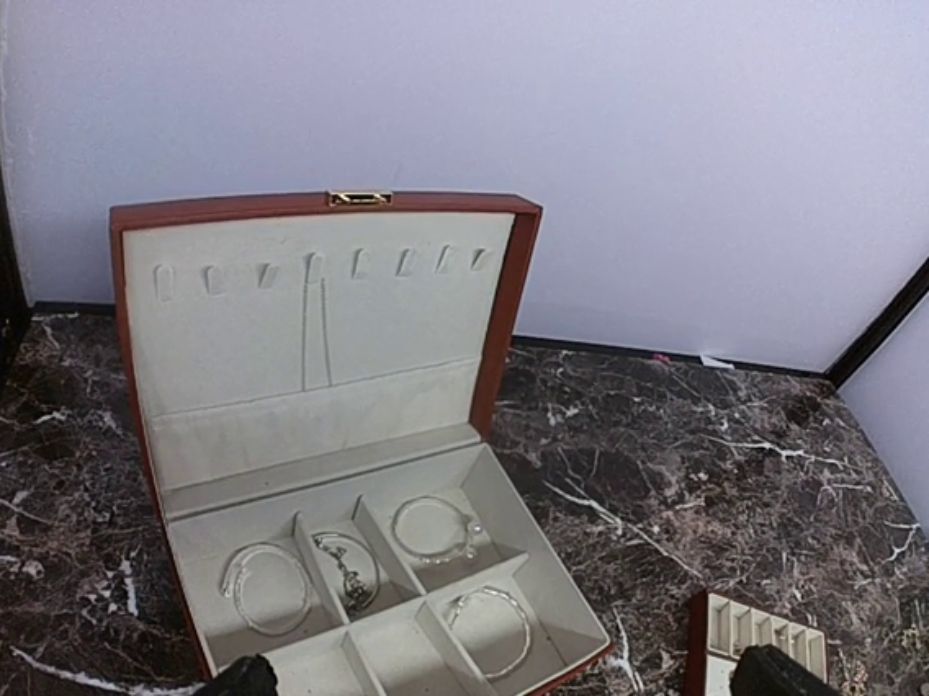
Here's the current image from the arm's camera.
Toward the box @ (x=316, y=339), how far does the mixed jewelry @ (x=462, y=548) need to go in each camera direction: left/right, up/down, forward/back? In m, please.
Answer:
left: 0.073 m, up: 0.142 m, back: 0.103 m
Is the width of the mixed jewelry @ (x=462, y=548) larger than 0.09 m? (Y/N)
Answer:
N
